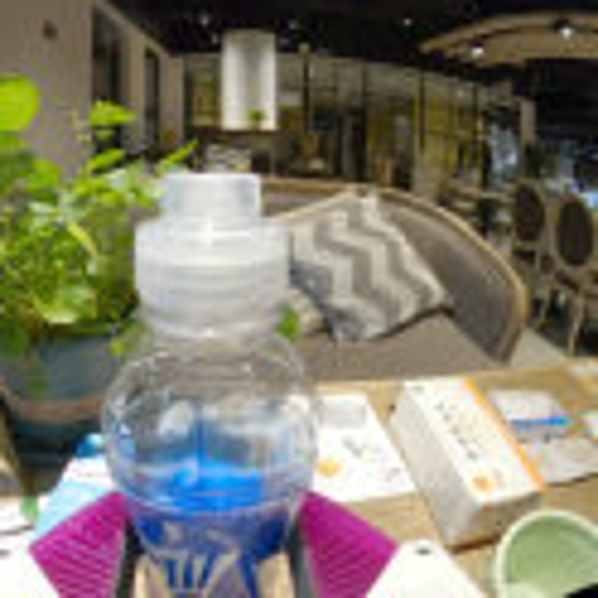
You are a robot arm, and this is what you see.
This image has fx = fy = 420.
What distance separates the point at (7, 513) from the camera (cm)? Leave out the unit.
22.0
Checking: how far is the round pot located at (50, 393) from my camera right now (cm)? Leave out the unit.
26.8
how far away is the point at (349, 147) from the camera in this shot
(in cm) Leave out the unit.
591.6
